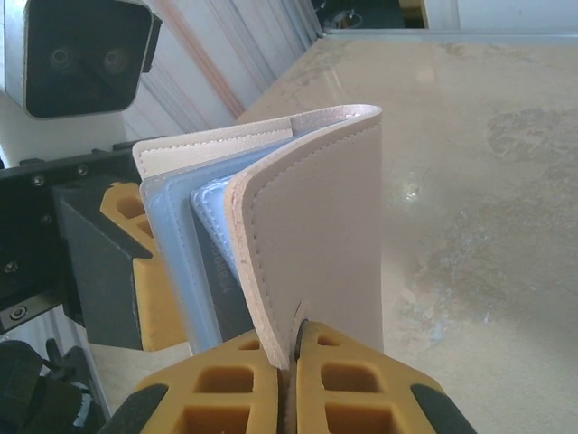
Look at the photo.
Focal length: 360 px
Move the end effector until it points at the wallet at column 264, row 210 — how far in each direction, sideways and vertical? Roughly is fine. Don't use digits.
left: one centimetre; up: four centimetres
